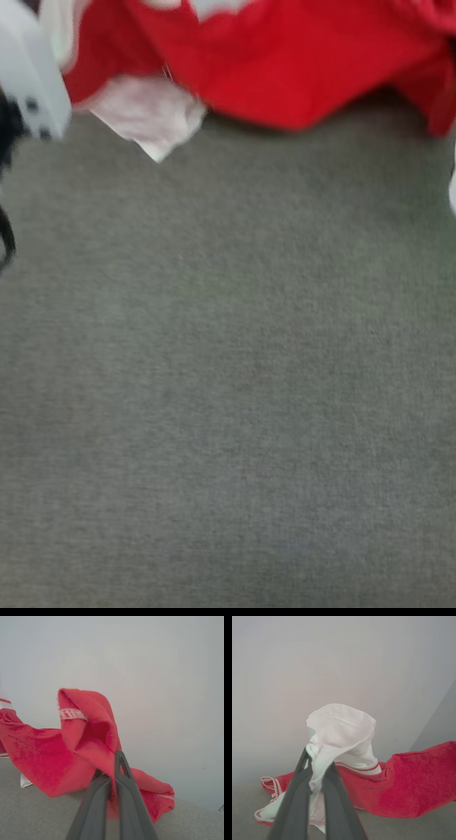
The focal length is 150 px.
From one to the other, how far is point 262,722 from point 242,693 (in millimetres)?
97

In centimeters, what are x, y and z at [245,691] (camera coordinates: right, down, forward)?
(-23.1, -8.7, 32.5)

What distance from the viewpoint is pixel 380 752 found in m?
0.655

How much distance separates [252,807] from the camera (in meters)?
0.260

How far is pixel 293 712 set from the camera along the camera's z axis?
40.7 centimetres

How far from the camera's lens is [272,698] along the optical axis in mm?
362

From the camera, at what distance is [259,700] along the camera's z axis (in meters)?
0.352

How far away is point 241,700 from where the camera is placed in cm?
33.5

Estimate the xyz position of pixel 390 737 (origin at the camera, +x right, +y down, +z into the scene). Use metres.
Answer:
(0.173, 0.036, 0.618)

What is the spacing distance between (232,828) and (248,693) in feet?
0.905

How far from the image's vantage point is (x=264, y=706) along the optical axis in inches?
14.49

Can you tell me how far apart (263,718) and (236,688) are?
10.3 centimetres

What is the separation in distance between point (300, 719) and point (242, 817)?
265 millimetres

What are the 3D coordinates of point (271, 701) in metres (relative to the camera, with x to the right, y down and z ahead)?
(-0.184, -0.068, 0.367)

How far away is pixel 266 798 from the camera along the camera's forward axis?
0.279 meters

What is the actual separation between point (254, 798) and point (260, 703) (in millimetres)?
221

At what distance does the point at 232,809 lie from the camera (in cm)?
24.7
